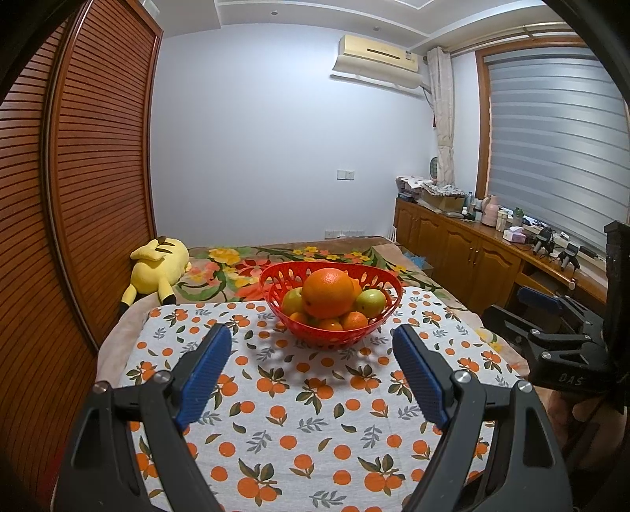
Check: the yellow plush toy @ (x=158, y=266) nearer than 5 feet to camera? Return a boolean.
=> true
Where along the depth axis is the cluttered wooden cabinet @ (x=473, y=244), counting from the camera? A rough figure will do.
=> 5 feet
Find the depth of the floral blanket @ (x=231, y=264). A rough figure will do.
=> 4 feet
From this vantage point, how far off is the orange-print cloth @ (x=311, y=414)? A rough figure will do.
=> 1 foot
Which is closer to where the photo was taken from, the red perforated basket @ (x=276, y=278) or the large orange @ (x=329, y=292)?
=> the large orange
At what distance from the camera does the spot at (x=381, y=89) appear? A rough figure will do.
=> 6 feet
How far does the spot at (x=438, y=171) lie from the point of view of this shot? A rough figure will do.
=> 7 feet
